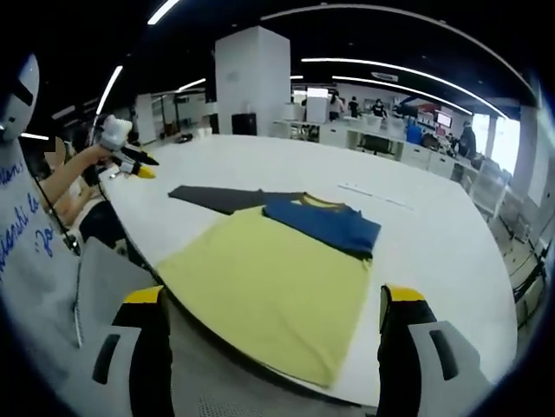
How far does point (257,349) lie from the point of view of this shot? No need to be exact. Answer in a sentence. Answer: In this image, the depth of point (257,349) is roughly 19 cm.
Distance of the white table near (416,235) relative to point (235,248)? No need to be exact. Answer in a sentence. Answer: Measured point to point, point (235,248) and the white table near (416,235) are 45 cm apart.
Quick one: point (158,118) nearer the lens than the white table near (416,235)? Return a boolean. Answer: false
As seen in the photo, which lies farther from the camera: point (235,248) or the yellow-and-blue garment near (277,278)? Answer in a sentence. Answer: Between point (235,248) and the yellow-and-blue garment near (277,278), the greater distance from the camera belongs to point (235,248).
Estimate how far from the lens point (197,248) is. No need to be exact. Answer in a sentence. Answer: In this image, the depth of point (197,248) is roughly 36 cm.
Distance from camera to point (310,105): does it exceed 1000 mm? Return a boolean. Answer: true
